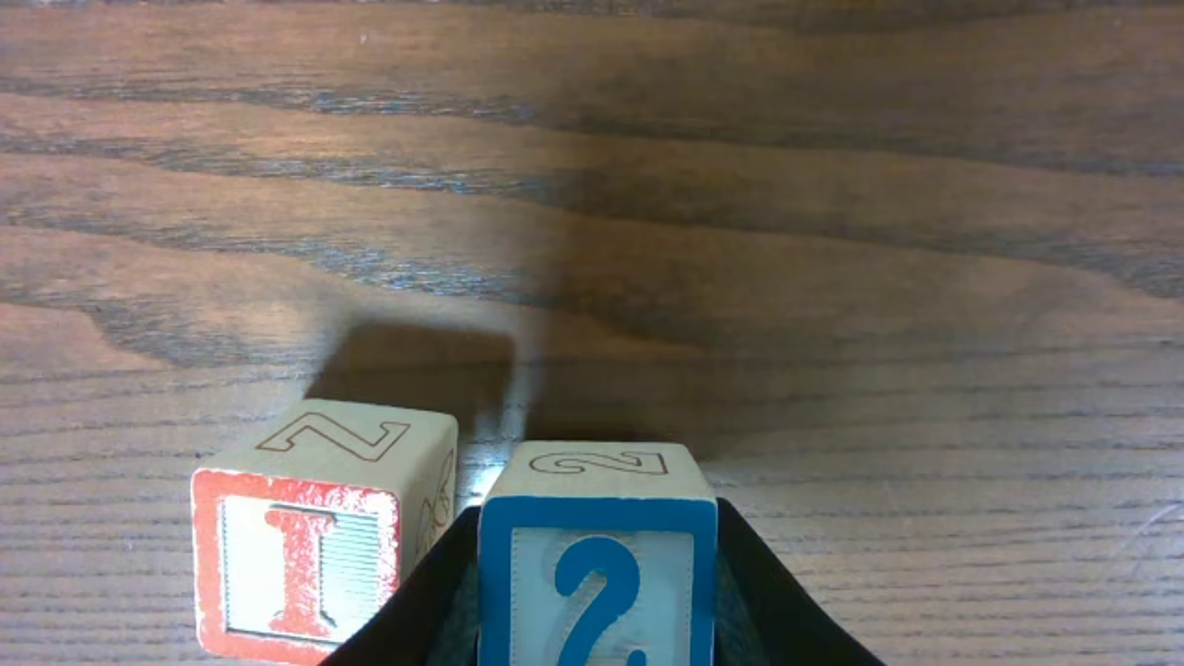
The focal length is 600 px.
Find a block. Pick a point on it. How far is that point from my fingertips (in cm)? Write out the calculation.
Where the fingertips would meet: pixel (585, 551), depth ≈ 9.5 cm
Block: pixel (598, 528), depth ≈ 7.6 cm
Forward = object depth − fingertip depth = 7.6 − 9.5 = -1.9 cm
Right of the fingertips ≈ 0.2 cm
Down from the fingertips ≈ -1.0 cm
Total distance = √(forward² + right² + down²) = √((-1.9)² + 0.2² + (-1.0)²) = 2.2 cm
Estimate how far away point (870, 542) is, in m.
0.11
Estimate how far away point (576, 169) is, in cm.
10.1
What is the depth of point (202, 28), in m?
0.10
